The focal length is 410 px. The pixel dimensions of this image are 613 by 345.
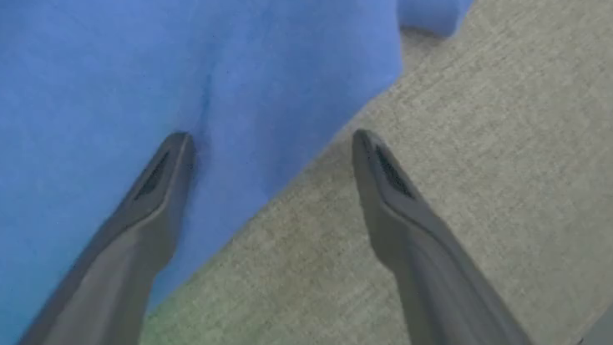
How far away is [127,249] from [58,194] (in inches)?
1.40

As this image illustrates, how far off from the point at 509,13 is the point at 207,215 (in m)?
0.107

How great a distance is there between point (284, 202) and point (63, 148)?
0.055 meters

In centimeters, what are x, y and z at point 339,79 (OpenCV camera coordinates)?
(0.8, -2.3, 10.0)

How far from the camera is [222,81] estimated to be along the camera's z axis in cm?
9.9

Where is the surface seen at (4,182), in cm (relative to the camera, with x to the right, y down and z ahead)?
(-6.9, 0.3, 8.6)

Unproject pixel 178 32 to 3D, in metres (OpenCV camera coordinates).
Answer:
(-0.033, -0.036, 0.097)

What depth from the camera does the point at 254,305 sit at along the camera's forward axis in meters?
0.100

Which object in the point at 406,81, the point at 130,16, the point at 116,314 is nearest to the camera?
the point at 116,314

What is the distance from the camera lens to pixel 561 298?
5.15 inches

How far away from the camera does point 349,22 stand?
0.097 m

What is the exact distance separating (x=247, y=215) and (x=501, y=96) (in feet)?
0.269

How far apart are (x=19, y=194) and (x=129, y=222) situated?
3.7 cm

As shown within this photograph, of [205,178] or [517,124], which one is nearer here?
[205,178]

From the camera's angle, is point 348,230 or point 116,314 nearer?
point 116,314

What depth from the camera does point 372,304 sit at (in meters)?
0.108

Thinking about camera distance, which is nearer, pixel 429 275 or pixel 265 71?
pixel 429 275

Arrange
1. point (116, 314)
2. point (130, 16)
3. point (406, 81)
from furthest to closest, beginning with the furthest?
point (406, 81), point (130, 16), point (116, 314)

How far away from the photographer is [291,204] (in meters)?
0.105

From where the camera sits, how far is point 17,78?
8.6cm

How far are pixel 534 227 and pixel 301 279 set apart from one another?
0.071m

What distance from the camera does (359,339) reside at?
0.351 feet

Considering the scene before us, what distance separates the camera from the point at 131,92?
0.095 metres
